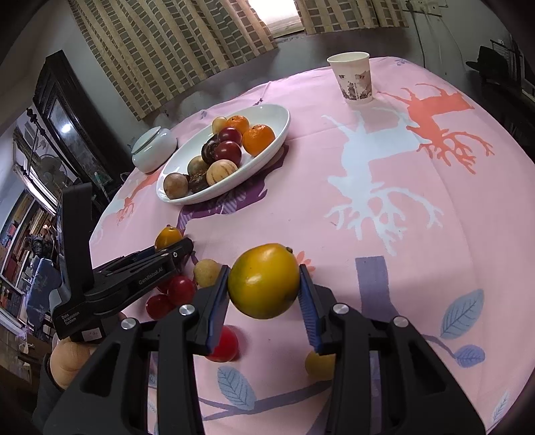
For the white ceramic jar to get to the white oval plate seen at (274, 115), it must be dragged across the image to the right.
The vertical direction in the picture that takes the brown round fruit seen at (175, 183) to the yellow-green round fruit seen at (264, 275) is down.
Considering only the image's vertical axis, the way the paper cup lies from the brown round fruit seen at (175, 183) is up.
To place the paper cup at the white ceramic jar, the robot would have to move it horizontally to the left in the image.
Pushing the yellow-green round fruit seen at (264, 275) to the paper cup moves it, in depth from the camera, farther
Horizontal move in the image needed to bring the paper cup to the brown round fruit seen at (175, 183): left.
The yellow-green round fruit seen at (264, 275), when compared with the brown round fruit seen at (175, 183) in the photo, sits on the right.
In this shot, the vertical image direction of the paper cup with respect to the white ceramic jar is up.
